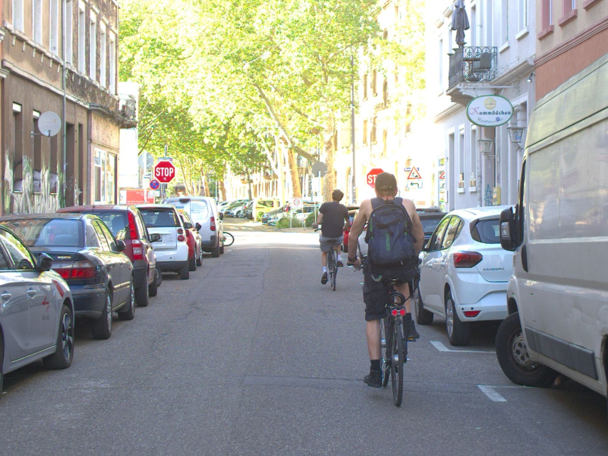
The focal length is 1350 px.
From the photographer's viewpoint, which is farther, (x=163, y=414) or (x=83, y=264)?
(x=83, y=264)

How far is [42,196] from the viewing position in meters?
33.4

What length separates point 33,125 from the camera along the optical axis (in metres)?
32.4

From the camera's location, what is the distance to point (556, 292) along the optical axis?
9858 mm

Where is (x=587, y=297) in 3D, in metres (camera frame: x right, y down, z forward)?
(1.81, 0.44, 8.60)

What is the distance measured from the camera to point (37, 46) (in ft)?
106

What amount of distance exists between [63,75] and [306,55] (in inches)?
1420

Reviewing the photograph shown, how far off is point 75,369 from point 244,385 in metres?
2.02

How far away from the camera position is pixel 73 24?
37.9 meters

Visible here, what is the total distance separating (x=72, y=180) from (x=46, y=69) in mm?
4941

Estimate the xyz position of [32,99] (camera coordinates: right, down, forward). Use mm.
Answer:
(-6495, -3043, 32095)

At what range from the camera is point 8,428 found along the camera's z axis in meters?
9.39

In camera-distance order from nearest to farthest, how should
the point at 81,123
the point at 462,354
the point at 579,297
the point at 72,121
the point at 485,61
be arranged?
the point at 579,297
the point at 462,354
the point at 72,121
the point at 485,61
the point at 81,123

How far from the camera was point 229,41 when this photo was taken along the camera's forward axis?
248 ft

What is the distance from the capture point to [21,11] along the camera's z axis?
30.7 meters

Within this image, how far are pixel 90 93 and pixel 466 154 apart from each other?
43.0 ft

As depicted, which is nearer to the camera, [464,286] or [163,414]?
[163,414]

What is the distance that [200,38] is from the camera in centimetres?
7587

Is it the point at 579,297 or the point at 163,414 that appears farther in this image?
the point at 163,414

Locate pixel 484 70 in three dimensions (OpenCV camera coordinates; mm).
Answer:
(4909, -4248, 36572)

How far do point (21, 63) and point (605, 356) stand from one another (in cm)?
2384

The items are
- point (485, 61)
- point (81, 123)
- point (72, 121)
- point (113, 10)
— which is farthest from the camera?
point (113, 10)

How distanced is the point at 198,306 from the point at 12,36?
1161 centimetres
